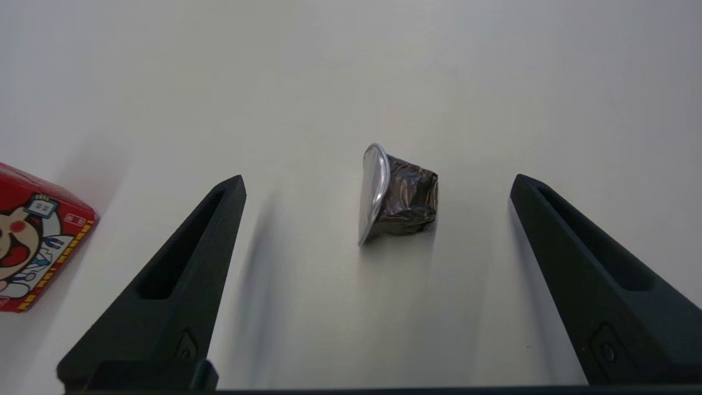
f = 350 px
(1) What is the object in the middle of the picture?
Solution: a coffee capsule
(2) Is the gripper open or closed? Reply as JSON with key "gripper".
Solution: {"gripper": "open"}
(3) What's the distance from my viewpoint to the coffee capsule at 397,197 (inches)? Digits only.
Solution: 4.8
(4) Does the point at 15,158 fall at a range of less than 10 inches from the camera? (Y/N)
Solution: Y
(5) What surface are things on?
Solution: a plain, pale grey-white surface
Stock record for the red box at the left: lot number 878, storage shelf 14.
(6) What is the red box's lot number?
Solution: 878
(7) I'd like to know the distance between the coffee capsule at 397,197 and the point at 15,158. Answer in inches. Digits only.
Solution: 7.6
